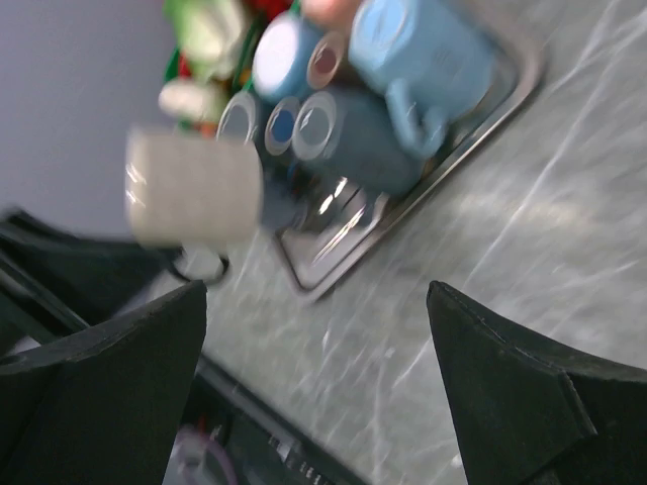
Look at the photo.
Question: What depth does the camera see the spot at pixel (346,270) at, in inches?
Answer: Looks like 17.0 inches.

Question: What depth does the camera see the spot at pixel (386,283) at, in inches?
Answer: Looks like 15.7 inches.

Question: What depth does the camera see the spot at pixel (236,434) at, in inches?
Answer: Looks like 21.8 inches.

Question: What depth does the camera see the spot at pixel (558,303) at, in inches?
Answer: Looks like 11.4 inches.

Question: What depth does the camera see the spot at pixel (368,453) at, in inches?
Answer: Looks like 15.7 inches.

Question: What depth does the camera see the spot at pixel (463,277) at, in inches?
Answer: Looks like 13.5 inches.

